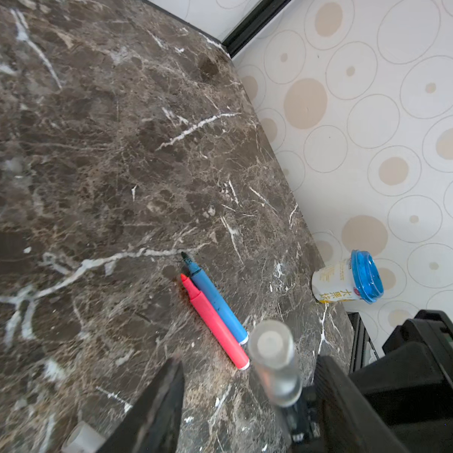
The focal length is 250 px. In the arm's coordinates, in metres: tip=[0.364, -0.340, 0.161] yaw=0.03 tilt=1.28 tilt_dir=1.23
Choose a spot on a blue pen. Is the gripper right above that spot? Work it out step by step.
Blue pen: pixel (200, 279)
Going straight down, the gripper lands at: (248, 370)
Gap right in the image ≈ 0.077 m (measured parallel to the ground, though from here the point appears left of the landing spot)
Gap up in the image ≈ 0.103 m
Image right, in the arm's axes = (cos(yaw), sin(yaw)) = (cos(0.03), sin(0.03)) = (1.000, 0.030)
Image up, in the arm's axes = (-sin(yaw), cos(yaw)) = (-0.030, 1.000)
Move = gap right · image right + gap up · image up = 0.077 · (1.000, 0.030) + 0.103 · (-0.030, 1.000) = (0.074, 0.105) m
New position = tip + move = (0.364, -0.340) + (0.074, 0.105) = (0.438, -0.235) m
Distance to move = √(0.074² + 0.105²) = 0.128 m
Lined up (within 0.02 m)? 0.128 ≥ 0.02, so no
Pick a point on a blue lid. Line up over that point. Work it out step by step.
Blue lid: pixel (369, 284)
Going straight down, the gripper lands at: (248, 370)
Gap right in the image ≈ 0.371 m
Gap up in the image ≈ 0.172 m
Image right, in the arm's axes = (cos(yaw), sin(yaw)) = (cos(0.03), sin(0.03)) = (1.000, 0.030)
Image up, in the arm's axes = (-sin(yaw), cos(yaw)) = (-0.030, 1.000)
Move = gap right · image right + gap up · image up = 0.371 · (1.000, 0.030) + 0.172 · (-0.030, 1.000) = (0.366, 0.183) m
New position = tip + move = (0.364, -0.340) + (0.366, 0.183) = (0.730, -0.157) m
Distance to move = √(0.366² + 0.183²) = 0.409 m
Lined up before moving (within 0.02 m)? 0.409 ≥ 0.02, so no
